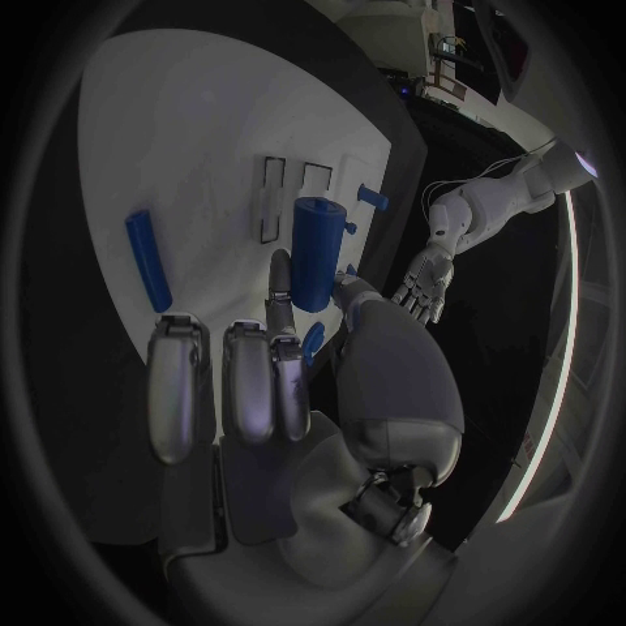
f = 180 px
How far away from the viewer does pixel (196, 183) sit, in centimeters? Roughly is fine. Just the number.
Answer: 8
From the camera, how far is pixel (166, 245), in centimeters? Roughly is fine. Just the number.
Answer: 8
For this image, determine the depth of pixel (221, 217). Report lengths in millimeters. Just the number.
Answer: 105
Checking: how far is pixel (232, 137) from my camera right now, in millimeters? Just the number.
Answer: 83
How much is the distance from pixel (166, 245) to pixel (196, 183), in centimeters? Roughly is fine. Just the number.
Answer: 4
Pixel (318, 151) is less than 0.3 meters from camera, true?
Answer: yes
